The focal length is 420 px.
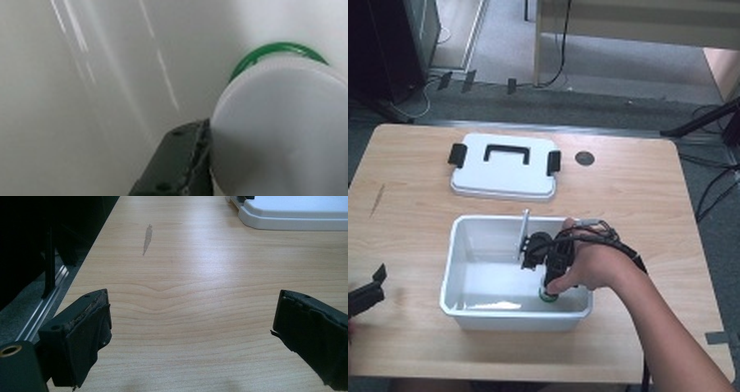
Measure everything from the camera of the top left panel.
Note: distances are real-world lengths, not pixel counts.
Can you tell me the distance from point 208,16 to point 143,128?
0.048m

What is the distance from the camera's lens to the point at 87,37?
159mm

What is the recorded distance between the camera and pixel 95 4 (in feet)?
0.510

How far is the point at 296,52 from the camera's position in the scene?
0.464ft

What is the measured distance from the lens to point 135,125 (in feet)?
0.533

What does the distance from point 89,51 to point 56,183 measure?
0.050 m

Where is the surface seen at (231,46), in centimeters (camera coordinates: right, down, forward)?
(2.1, -1.8, 14.8)

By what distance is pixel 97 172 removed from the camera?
0.552ft

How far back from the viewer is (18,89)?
0.159 meters

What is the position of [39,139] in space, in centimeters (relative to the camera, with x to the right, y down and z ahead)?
(-4.6, 1.5, 16.0)

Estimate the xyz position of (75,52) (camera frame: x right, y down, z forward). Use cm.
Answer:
(-3.4, -1.6, 16.1)

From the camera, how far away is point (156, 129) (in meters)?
0.161

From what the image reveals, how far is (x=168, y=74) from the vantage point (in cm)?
15.5

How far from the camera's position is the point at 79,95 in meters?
0.163
